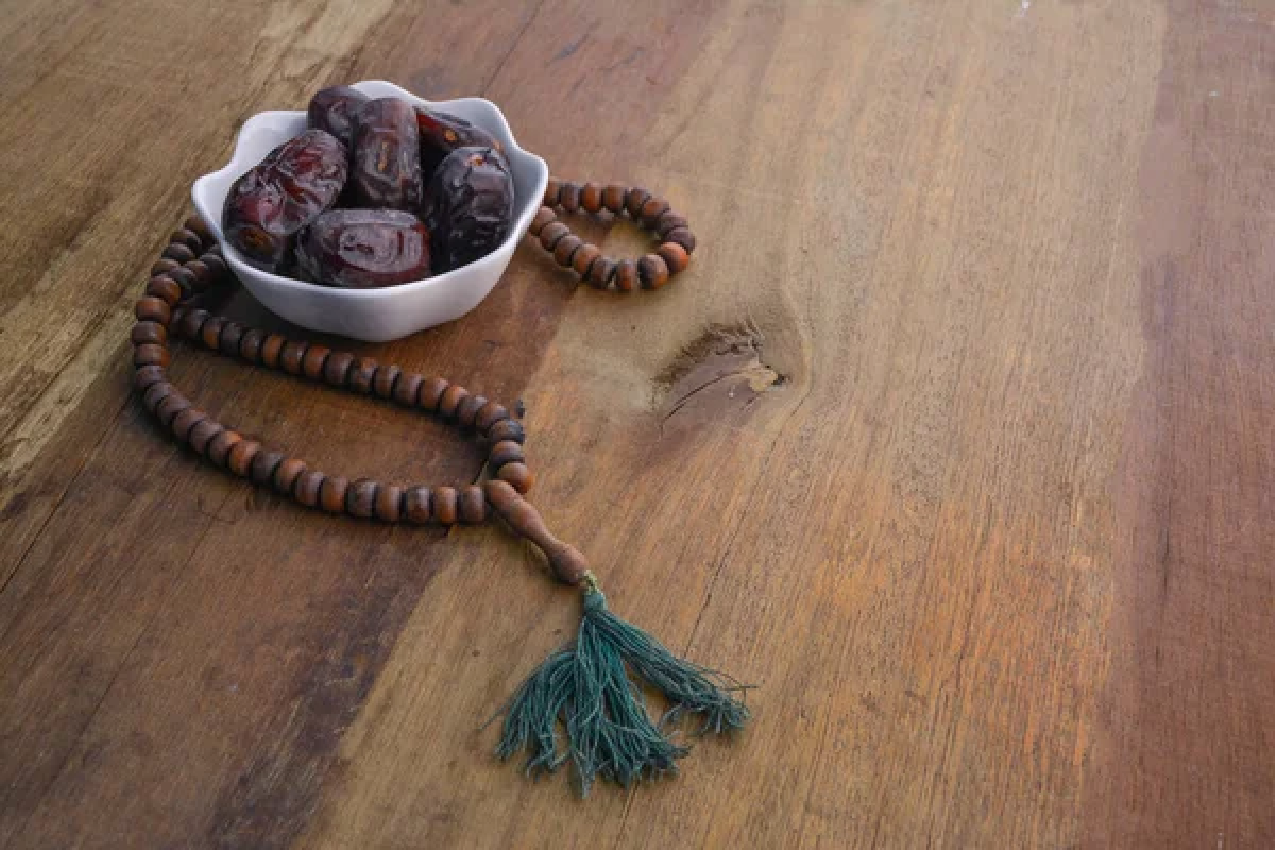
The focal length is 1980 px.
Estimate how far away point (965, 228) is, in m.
0.642
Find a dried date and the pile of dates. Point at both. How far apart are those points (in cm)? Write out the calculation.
Dried date: at (283, 196), depth ≈ 55.9 cm
Pile of dates: at (372, 196), depth ≈ 57.4 cm
Gap across the image ≈ 2.3 cm
Depth gap = 57.4 - 55.9 = 1.5 cm
Distance = √(gap across the image² + depth gap²) = √(2.3² + 1.5²) = 2.7 cm
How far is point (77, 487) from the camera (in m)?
0.550
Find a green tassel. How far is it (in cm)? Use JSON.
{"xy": [613, 704], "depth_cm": 51.6}
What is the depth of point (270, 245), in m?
0.557
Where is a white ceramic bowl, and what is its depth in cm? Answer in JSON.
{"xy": [375, 302], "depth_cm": 55.3}
